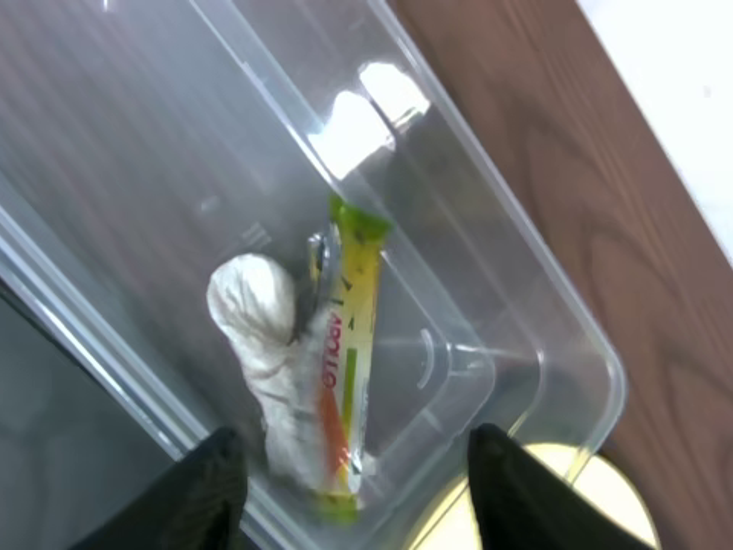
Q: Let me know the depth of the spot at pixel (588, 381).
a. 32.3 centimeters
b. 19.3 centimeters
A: b
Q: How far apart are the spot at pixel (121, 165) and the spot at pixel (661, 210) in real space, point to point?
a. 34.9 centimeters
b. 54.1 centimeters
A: a
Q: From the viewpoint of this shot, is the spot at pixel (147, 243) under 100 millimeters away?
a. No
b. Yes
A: a
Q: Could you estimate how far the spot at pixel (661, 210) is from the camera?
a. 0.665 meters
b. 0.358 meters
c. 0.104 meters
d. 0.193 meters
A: b
